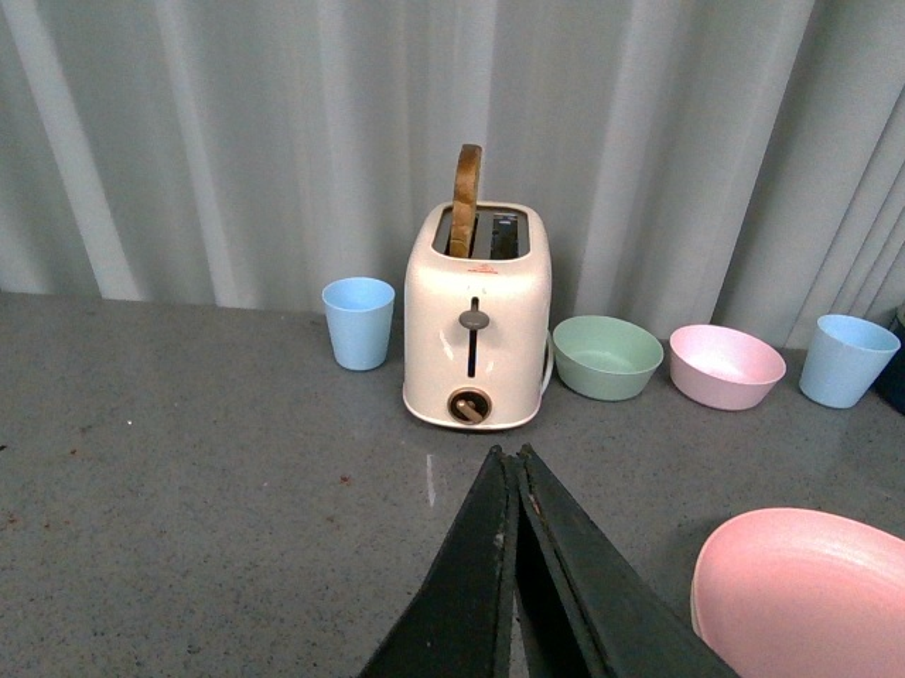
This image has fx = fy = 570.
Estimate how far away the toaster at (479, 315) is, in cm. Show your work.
Actual span ≈ 12.4 cm
Endpoints: (405, 315), (547, 315)
Span in the image = 547 − 405 = 142 px
Distance = focal length × actual span / span in the image = 570 × 12.4 / 142 = 49.8 cm
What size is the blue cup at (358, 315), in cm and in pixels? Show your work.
Actual span ≈ 10.9 cm
Endpoints: (358, 277), (358, 369)
Span in the image = 369 − 277 = 92 px
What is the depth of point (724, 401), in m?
0.59
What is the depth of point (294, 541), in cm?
43.4
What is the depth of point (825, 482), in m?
0.51
